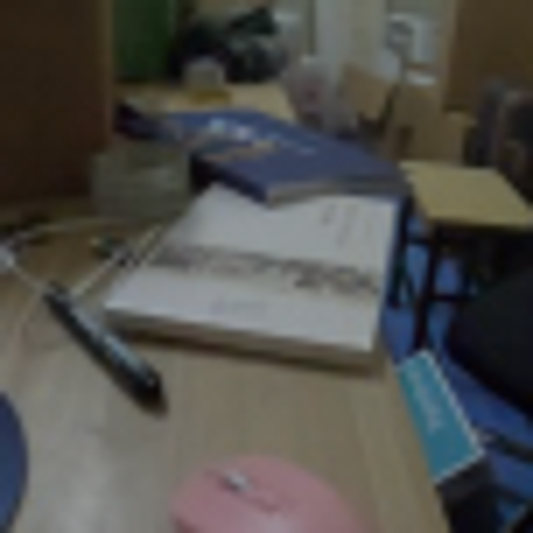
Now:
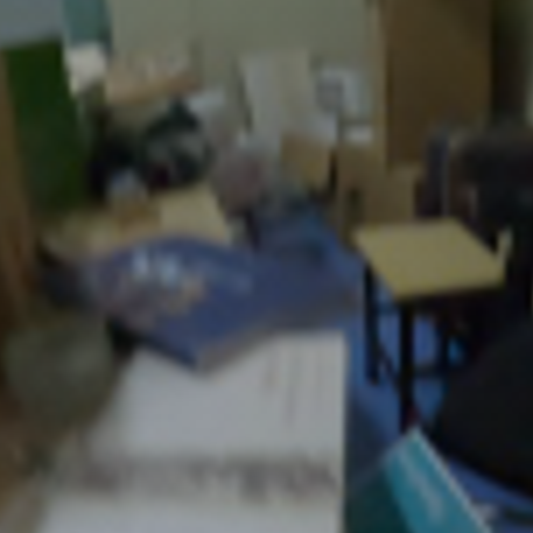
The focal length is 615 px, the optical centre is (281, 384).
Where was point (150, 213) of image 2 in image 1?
[224, 94]
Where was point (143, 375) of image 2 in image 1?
[216, 200]
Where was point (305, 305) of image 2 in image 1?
[362, 174]
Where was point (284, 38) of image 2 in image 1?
out of view
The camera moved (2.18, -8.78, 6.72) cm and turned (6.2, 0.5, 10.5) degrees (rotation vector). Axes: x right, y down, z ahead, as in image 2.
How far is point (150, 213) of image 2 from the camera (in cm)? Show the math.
Same point in image 1: (224, 94)
Lens distortion: too large to triangulate
Depth by eye ≈ 90.2 cm
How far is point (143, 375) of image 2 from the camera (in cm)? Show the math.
Same point in image 1: (216, 200)
Lens distortion: too large to triangulate
Depth by eye ≈ 48.1 cm
